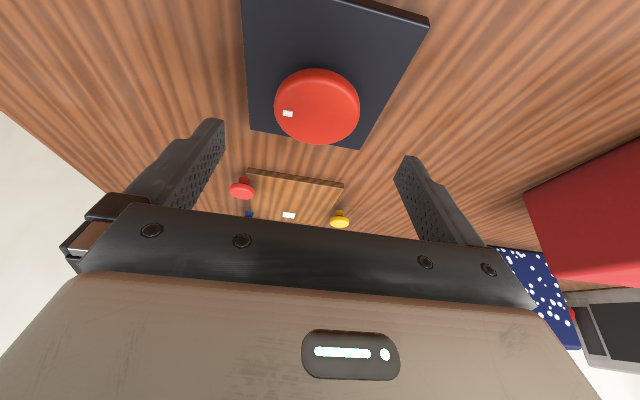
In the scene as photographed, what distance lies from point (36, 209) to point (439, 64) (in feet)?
5.036

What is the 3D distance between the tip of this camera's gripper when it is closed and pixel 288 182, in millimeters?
218

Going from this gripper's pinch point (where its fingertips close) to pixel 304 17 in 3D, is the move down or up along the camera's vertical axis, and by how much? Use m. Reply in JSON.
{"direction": "up", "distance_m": 0.095}

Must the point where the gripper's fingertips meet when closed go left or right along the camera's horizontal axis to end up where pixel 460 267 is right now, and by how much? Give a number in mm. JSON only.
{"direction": "right", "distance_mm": 43}

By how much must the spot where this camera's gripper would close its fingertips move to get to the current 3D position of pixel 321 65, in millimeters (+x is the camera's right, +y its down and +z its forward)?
(3, -79, 43)

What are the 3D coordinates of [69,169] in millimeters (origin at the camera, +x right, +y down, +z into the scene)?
(-1163, -142, 1101)

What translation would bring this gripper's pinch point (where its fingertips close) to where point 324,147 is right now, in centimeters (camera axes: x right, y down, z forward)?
(0.8, -3.7, 15.3)

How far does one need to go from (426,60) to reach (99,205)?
23.1cm

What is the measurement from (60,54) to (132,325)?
0.304 m

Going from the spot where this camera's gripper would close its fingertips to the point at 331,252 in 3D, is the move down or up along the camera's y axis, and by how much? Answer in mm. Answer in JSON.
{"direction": "down", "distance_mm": 44}

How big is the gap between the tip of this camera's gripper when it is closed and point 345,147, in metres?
0.139

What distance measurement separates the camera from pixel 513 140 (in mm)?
271

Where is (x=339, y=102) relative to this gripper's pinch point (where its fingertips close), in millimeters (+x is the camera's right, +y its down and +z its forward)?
(17, -45, 33)

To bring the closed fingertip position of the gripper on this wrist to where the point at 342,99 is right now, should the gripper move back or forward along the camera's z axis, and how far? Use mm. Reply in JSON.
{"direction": "forward", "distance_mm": 30}

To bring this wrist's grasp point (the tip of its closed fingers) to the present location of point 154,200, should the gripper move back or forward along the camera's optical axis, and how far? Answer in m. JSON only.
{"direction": "back", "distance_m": 0.070}

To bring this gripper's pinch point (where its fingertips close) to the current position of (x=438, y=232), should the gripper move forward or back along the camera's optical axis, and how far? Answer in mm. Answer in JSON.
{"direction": "back", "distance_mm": 40}

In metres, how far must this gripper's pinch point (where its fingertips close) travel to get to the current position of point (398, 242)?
0.093

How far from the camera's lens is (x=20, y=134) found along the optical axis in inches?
44.23

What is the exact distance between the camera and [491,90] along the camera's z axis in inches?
8.55

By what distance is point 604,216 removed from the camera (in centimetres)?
26.7
